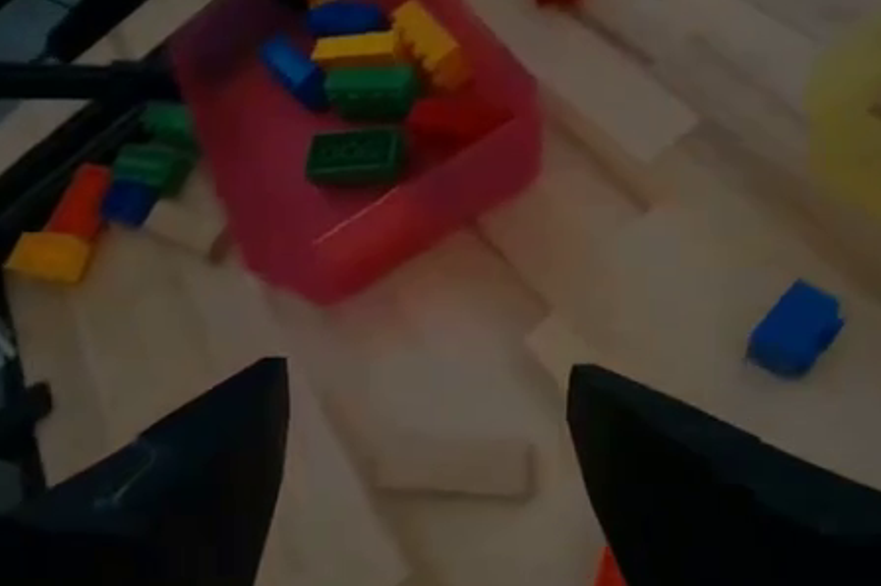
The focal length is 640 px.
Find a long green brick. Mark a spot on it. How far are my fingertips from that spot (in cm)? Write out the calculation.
Where the fingertips would meet: pixel (436, 382), depth ≈ 10.9 cm
Long green brick: pixel (372, 93), depth ≈ 42.0 cm
Forward = object depth − fingertip depth = 42.0 − 10.9 = 31.1 cm
Right of the fingertips ≈ -1.2 cm
Down from the fingertips ≈ -13.7 cm
Distance = √(forward² + right² + down²) = √(31.1² + (-1.2)² + (-13.7)²) = 34.0 cm
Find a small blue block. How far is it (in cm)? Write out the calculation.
Location: (799, 327)
Opposite edges: (765, 368), (827, 295)
Size in the image = √((827 − 765)² + (368 − 295)²) = 96 px
True size ≈ 4.1 cm
Depth = focal length × true size / size in the image = 640 × 4.1 / 96 = 27.3 cm
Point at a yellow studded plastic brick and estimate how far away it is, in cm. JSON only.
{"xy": [48, 258], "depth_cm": 50.0}
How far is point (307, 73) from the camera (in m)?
0.452
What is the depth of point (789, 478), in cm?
6.5
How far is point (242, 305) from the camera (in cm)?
42.8
